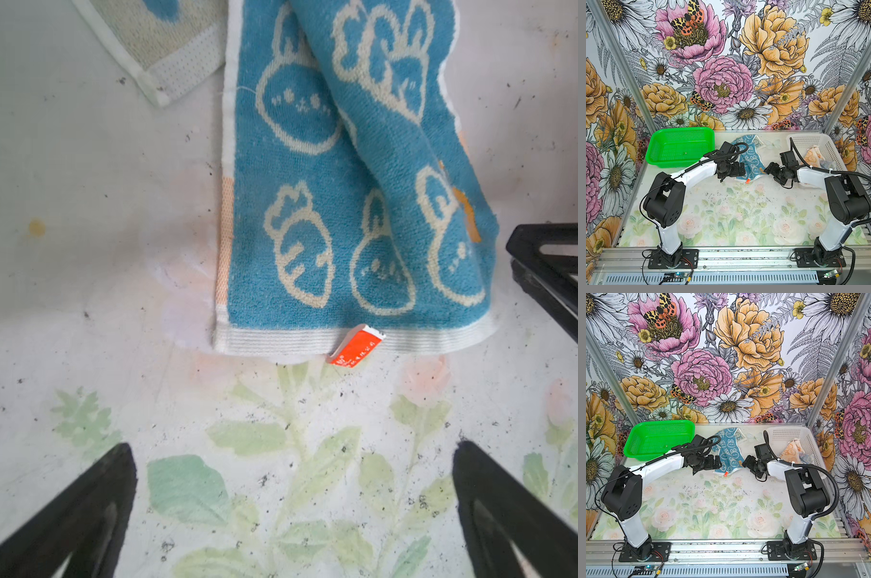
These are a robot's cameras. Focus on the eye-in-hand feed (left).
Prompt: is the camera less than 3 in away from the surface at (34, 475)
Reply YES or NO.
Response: NO.

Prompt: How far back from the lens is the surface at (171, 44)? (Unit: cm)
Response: Depth: 14.7 cm.

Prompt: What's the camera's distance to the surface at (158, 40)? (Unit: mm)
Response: It's about 145 mm away.

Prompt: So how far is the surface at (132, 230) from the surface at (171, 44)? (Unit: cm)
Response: I get 8.2 cm.

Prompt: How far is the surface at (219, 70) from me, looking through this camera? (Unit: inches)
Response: Around 6.1 in.

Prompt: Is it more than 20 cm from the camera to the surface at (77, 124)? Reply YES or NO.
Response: NO.

